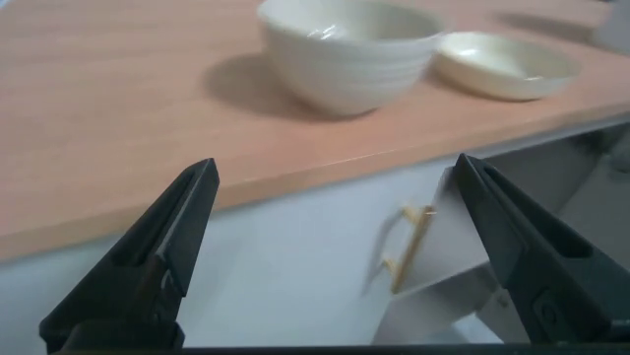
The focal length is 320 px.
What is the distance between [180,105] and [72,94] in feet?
0.272

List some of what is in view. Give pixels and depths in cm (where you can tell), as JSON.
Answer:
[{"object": "dish", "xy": [507, 65]}, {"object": "bowl", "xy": [349, 49], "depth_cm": 18.2}]

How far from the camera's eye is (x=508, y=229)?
0.300 ft

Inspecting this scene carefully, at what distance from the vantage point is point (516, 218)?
0.295 feet

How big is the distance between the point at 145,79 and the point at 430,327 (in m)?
0.828

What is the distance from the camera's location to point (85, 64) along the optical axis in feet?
0.936

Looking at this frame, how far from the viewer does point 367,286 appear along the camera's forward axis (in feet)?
1.325

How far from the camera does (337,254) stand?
305 millimetres

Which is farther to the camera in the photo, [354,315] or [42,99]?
[354,315]

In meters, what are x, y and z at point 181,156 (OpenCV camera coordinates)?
(-0.078, -0.014, 0.189)

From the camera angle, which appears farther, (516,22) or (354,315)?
(516,22)

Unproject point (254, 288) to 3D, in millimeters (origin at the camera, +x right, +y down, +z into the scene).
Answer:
(-52, 95, 279)

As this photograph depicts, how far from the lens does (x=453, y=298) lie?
862 mm

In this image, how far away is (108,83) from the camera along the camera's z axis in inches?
10.16

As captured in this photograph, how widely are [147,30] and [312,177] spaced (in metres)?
0.332

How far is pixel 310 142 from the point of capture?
0.699ft

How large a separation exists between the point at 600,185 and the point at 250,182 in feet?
2.022

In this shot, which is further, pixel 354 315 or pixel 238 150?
pixel 354 315
